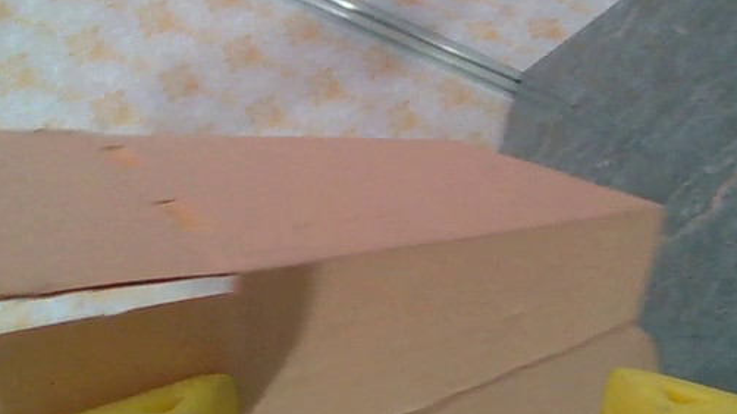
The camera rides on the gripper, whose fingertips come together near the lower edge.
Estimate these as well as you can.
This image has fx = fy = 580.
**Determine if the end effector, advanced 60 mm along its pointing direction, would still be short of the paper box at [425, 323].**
No.

